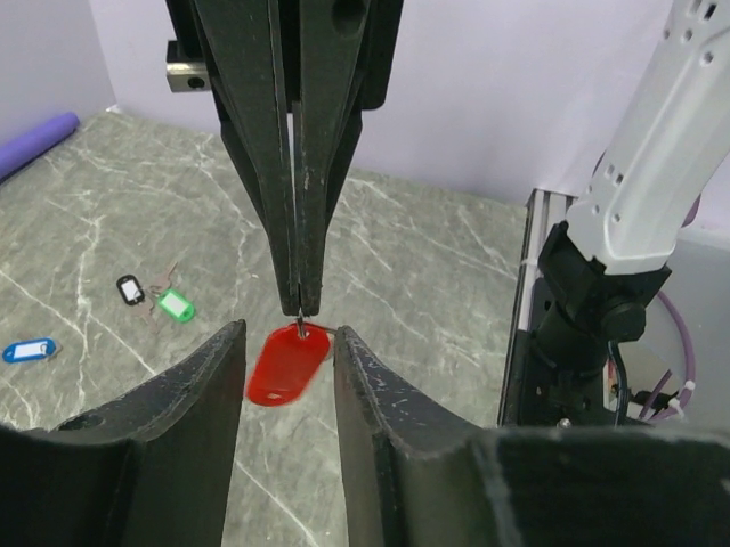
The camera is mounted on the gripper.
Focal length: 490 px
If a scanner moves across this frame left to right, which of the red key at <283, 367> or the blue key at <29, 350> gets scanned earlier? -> the blue key
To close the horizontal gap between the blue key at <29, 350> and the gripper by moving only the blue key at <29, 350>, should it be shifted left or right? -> right
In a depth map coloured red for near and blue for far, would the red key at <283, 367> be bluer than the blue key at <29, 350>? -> no
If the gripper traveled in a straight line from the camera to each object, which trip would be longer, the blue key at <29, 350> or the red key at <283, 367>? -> the blue key
